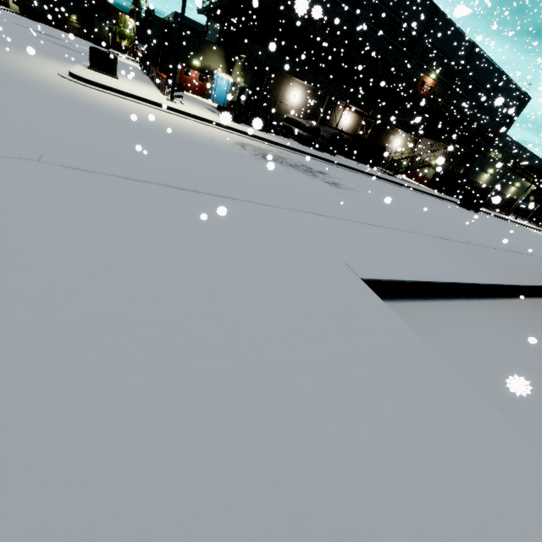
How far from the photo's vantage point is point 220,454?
1557 millimetres

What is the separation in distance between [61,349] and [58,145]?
5.37m

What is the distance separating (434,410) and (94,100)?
13.3m

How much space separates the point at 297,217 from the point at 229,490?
193 inches

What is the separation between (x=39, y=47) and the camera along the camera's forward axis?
18.0 metres

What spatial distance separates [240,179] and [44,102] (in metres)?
5.79

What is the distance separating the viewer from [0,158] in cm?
351

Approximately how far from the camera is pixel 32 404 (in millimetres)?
1447

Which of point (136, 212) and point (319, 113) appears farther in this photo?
point (319, 113)

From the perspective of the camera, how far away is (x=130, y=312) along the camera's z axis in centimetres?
218

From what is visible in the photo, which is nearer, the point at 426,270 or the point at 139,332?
the point at 139,332

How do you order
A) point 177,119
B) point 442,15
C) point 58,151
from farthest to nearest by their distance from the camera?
1. point 442,15
2. point 177,119
3. point 58,151

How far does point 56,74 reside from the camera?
1170 centimetres

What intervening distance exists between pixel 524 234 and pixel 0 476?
121ft

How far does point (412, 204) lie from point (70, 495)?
1848 centimetres

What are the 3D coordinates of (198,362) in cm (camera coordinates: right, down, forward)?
(-54, 67, 201)

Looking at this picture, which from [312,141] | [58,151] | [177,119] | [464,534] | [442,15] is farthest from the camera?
[442,15]

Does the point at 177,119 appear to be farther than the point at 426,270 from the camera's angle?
Yes

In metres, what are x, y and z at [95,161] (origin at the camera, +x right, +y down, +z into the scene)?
(-3.39, -2.12, 5.23)

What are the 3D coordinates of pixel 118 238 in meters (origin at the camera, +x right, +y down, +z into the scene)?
(-1.67, -0.36, 2.96)

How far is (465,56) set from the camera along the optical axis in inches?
1230

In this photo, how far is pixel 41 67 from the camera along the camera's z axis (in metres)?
12.0

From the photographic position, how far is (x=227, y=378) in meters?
1.98
